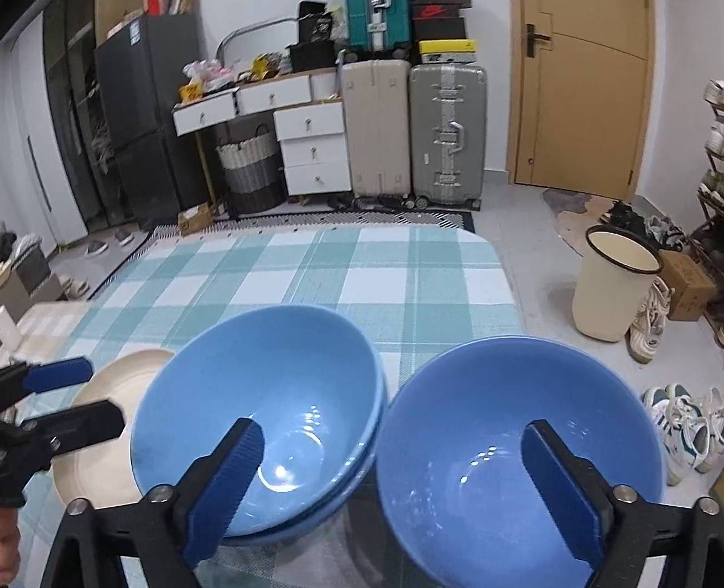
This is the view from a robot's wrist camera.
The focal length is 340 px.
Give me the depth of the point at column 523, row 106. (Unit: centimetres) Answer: around 187.6 cm
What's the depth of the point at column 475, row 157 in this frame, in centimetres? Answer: around 166.3 cm
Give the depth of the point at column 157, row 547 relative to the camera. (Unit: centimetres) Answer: around 4.9 cm
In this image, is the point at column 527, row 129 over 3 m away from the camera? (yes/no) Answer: no
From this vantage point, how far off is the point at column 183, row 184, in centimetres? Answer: around 209.2 cm
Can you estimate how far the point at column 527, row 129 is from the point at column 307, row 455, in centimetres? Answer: around 245.4 cm
